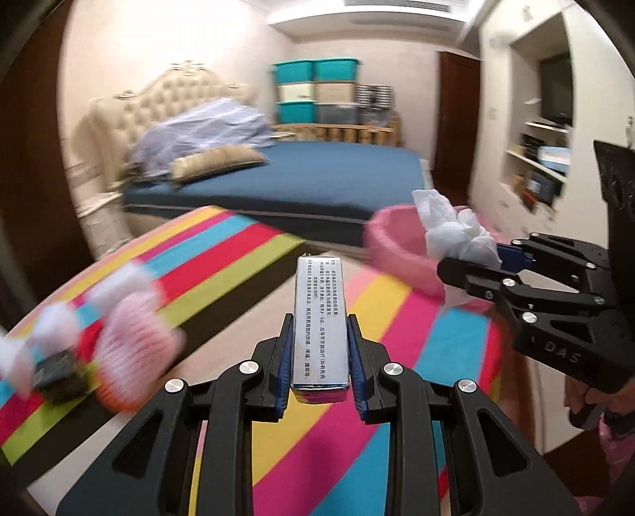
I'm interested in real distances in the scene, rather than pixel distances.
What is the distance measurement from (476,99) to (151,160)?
12.940 feet

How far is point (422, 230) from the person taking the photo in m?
0.456

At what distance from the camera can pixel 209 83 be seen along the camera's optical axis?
177.2 centimetres

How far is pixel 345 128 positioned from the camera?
111.41 inches

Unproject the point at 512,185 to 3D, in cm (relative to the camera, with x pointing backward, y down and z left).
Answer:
(-134.7, -58.0, -144.9)

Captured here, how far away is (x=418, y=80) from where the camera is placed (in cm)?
275.8

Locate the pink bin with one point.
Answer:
(401,246)

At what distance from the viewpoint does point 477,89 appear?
7.545ft

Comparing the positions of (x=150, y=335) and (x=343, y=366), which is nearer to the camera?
(x=343, y=366)

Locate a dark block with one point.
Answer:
(59,375)

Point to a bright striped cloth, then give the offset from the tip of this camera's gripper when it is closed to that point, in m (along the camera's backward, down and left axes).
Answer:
(246, 254), offset (-0.210, -0.046, 0.105)

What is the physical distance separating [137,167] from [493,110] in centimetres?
301.8

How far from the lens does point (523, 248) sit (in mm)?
120

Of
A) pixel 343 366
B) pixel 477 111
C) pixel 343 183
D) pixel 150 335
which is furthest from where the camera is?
pixel 477 111

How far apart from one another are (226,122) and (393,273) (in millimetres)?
1870

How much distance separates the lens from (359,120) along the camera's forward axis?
2.811 meters

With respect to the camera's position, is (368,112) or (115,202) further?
(368,112)

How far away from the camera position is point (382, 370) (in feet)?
0.252

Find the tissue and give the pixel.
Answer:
(456, 230)

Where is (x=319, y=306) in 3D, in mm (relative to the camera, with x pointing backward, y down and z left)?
(-114, 21, 0)

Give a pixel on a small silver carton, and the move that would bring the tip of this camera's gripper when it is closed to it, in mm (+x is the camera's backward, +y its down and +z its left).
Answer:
(320,314), offset (20, -11, -1)

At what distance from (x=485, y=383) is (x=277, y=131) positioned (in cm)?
364.6
